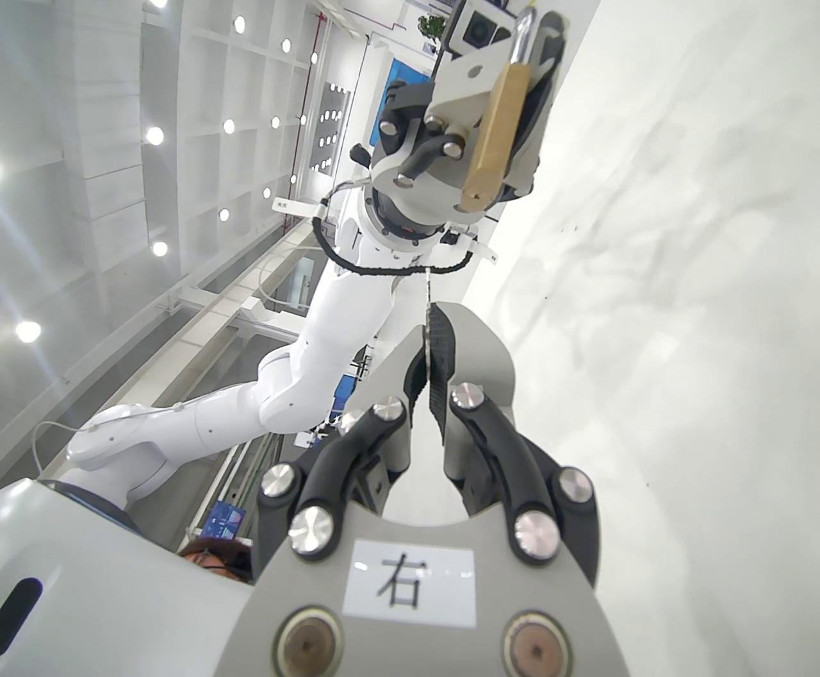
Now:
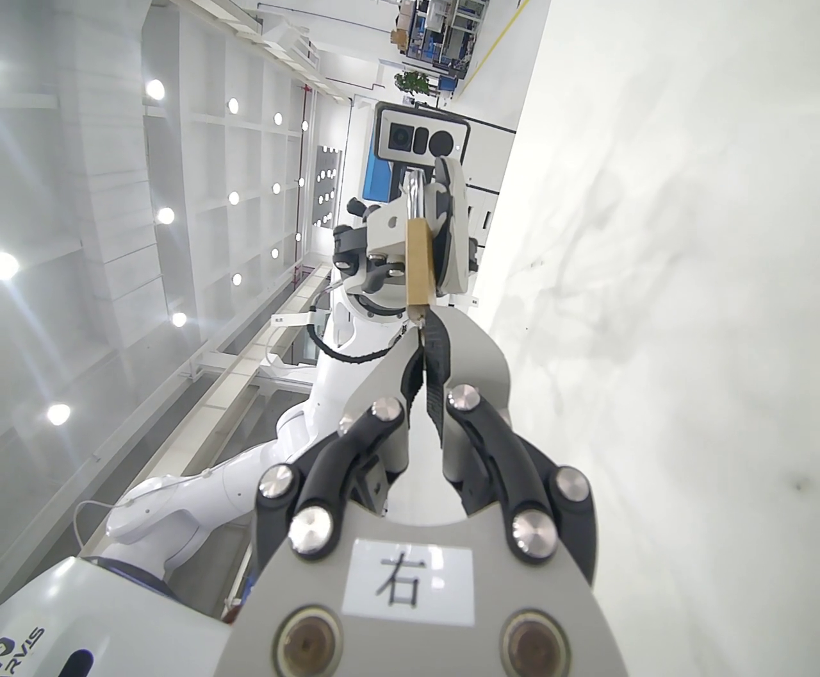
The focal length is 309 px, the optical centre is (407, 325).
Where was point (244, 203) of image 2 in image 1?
[239, 134]
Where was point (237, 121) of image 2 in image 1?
[242, 42]
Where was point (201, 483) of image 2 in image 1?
[171, 417]
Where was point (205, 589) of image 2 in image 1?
[166, 518]
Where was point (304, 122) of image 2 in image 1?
[314, 54]
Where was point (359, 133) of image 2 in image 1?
[371, 75]
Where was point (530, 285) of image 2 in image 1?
[554, 247]
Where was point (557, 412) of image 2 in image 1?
[568, 380]
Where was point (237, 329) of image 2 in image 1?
[220, 267]
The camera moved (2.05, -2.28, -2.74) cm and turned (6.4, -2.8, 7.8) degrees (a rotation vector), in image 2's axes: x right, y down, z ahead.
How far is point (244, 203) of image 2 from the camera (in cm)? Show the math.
Same point in image 1: (239, 134)
Lens distortion: too large to triangulate
Depth by eye ≈ 489.0 cm
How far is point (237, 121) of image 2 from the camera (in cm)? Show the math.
Same point in image 1: (242, 42)
Lens distortion: too large to triangulate
Depth by eye ≈ 444.2 cm
